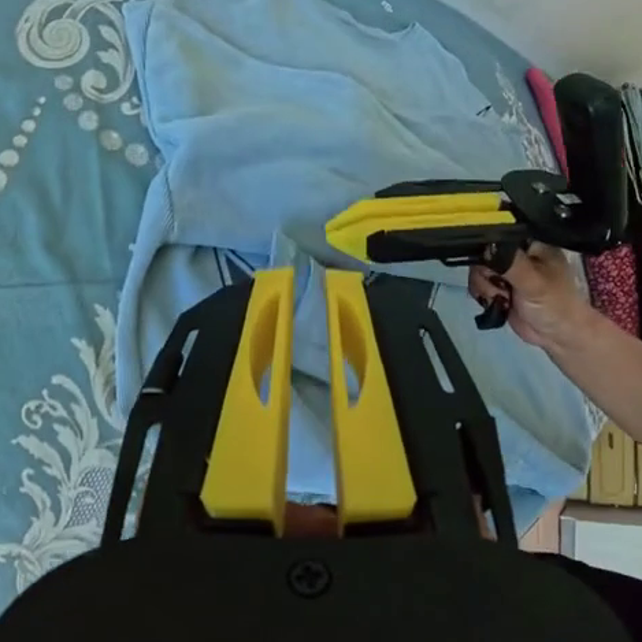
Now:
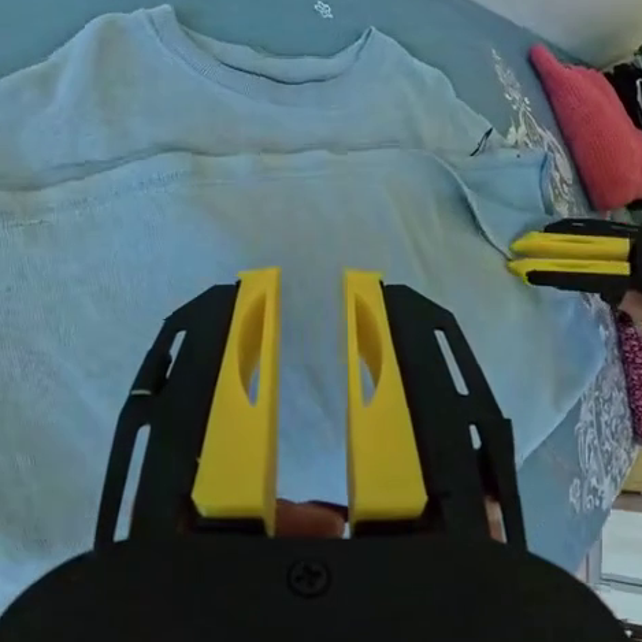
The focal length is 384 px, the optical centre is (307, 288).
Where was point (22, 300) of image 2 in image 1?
[235, 77]
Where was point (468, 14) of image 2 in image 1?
[481, 36]
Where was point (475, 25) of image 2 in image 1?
[485, 44]
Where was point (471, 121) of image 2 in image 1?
[476, 96]
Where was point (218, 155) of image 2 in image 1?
[334, 58]
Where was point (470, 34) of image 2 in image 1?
[480, 49]
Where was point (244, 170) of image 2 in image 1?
[347, 70]
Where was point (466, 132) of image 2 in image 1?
[472, 101]
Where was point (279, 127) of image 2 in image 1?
[365, 58]
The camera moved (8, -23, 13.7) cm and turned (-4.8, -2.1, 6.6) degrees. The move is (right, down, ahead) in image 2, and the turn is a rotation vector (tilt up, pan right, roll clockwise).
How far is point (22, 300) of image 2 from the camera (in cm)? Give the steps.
Same point in image 1: (235, 77)
Lens distortion: too large to triangulate
Depth by eye ≈ 18.4 cm
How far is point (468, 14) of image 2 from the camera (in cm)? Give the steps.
Same point in image 1: (481, 36)
Lens distortion: too large to triangulate
Depth by eye ≈ 58.6 cm
